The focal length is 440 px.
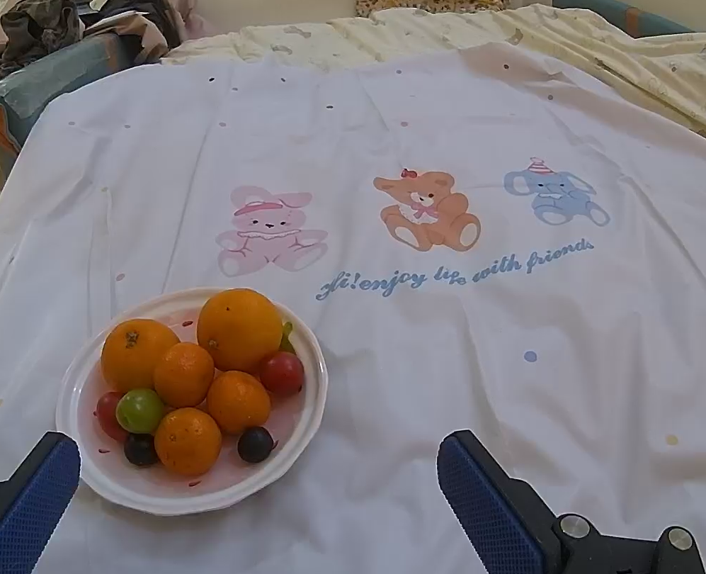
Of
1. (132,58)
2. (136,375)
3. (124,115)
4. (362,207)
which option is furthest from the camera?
(132,58)

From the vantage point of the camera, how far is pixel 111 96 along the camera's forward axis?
23.88 inches

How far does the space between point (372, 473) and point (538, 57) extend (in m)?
0.809

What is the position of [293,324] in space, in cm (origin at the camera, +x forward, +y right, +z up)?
(32.5, -4.5, -2.8)

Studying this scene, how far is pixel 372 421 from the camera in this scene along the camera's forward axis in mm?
275

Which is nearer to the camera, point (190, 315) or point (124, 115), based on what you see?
point (190, 315)

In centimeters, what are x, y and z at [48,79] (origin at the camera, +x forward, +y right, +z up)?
(51.2, -46.0, 34.8)

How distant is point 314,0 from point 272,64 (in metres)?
0.867

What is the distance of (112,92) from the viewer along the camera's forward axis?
0.614 metres

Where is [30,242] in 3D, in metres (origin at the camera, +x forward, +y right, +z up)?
(0.384, -0.351, 0.056)

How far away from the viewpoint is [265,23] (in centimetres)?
139.1

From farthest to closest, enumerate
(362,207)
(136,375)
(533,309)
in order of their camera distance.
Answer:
(362,207), (533,309), (136,375)

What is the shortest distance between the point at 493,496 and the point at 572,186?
473 mm

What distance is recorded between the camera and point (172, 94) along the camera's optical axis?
0.688 meters

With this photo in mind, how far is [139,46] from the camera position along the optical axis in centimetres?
83.2

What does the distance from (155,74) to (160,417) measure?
73.4 centimetres

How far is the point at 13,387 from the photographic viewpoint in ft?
0.883

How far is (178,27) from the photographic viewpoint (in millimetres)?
1127

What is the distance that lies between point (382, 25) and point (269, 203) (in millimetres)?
867

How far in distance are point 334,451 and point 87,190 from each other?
0.460 meters

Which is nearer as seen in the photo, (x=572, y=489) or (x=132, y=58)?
(x=572, y=489)

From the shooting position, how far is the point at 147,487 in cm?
23.4

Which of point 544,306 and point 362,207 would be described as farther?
point 362,207
